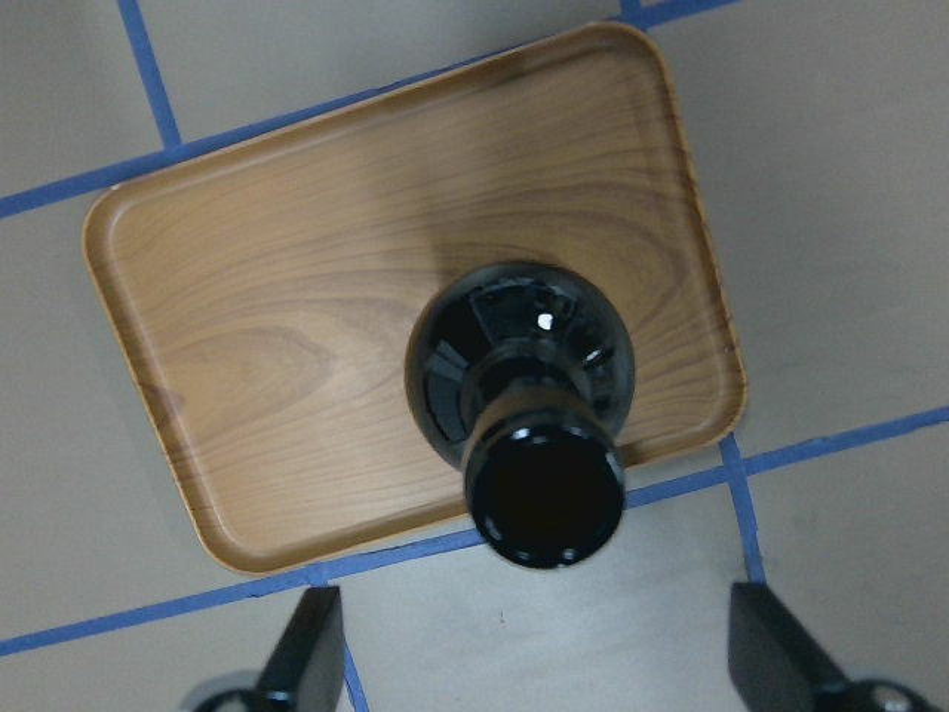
How far forward until the jaws are level with the tray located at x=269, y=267?
A. 8.3in
B. 4.2in
A
To grab the tray, do I steer left or right?
A. left
B. right
A
On the wrist camera, does the arm need to shift up or down to be pointed dead at the tray?
A. down
B. up
B
